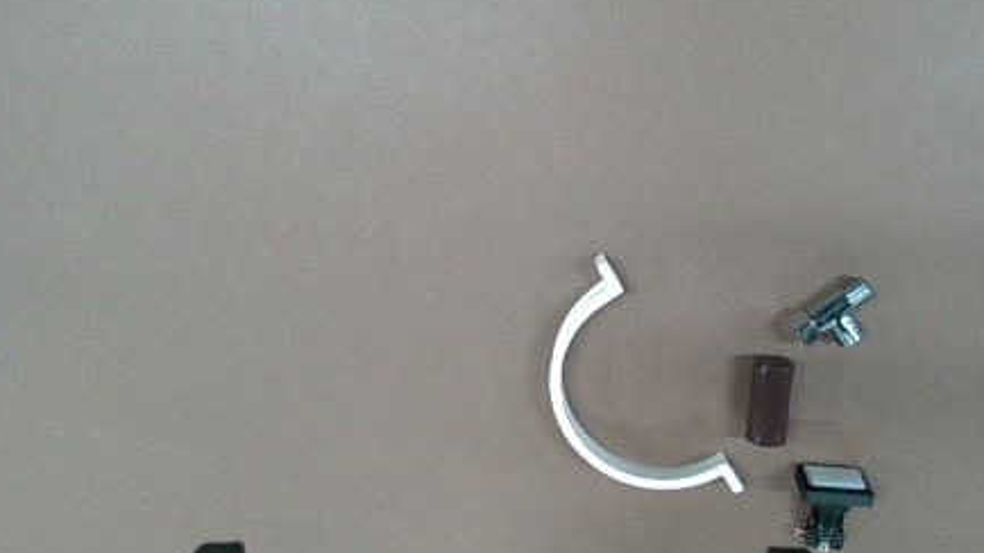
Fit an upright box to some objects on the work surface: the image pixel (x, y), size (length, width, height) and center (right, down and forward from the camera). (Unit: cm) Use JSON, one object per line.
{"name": "dark brown cylinder", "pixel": [772, 377], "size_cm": [6.3, 2.8, 2.6], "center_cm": [19.8, 8.8, 62.2]}
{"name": "white curved plastic part", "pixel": [715, 468], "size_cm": [19.8, 9.3, 2.2], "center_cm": [9.5, 9.1, 63.7]}

